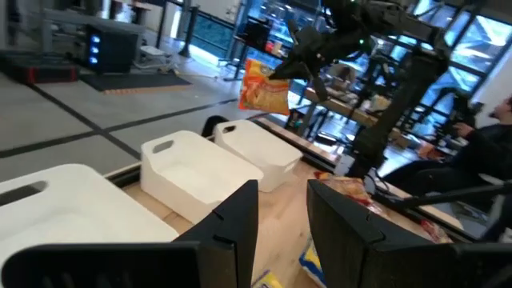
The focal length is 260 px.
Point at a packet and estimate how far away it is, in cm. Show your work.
Pixel: (264, 93)
Endpoints: (263, 110), (269, 68)
Size in pixels = sqrt((269 - 263)**2 + (110 - 68)**2) = 42 px
Physical size ~ 9.0 cm
Depth = focal length * physical size / size in pixels = 260 * 9.0 / 42 = 55.7 cm
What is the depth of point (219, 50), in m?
4.501
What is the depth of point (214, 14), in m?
4.288
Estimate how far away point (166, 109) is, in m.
2.854
